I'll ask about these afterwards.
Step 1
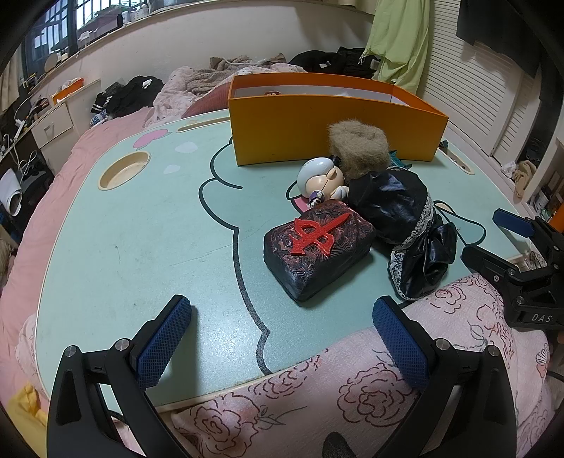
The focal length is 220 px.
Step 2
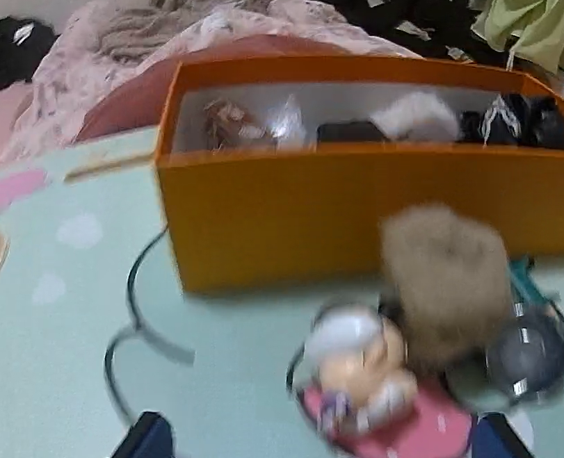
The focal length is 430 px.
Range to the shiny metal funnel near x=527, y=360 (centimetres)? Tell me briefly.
Close to 13.7 cm.

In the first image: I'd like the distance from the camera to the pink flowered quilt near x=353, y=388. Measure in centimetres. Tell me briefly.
The depth is 7.4 cm.

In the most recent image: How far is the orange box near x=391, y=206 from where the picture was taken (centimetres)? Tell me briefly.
Somewhere near 16.6 cm.

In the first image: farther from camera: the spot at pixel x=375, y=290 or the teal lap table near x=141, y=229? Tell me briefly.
The teal lap table near x=141, y=229 is further away.

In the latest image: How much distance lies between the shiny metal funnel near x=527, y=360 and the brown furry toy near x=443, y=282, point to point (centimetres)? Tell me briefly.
About 5.4 cm, straight-line.

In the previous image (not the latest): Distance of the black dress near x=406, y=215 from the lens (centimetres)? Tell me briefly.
Roughly 10.8 cm from the viewpoint.

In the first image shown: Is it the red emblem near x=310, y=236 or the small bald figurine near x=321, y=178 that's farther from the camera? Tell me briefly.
The small bald figurine is further away.

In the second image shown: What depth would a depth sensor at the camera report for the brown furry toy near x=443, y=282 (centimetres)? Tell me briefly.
12.6 cm.

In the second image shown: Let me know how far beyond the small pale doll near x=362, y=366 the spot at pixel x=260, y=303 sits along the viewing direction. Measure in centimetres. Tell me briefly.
Something like 5.8 cm.

